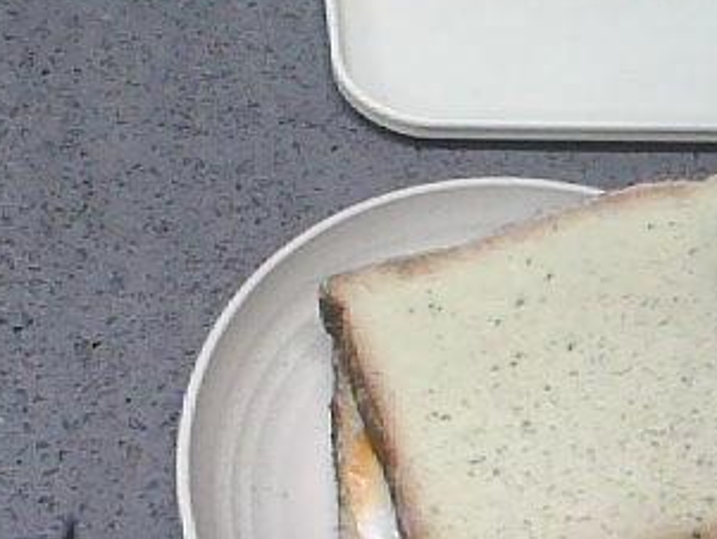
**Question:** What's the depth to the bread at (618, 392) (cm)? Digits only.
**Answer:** 29

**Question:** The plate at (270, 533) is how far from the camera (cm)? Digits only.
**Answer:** 31

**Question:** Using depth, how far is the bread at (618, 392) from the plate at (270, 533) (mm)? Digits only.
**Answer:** 98

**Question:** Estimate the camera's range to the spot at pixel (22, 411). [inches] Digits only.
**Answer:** 13

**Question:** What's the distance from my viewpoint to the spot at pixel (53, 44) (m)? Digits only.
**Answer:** 0.42

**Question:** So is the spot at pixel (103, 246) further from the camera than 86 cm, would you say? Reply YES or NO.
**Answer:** NO

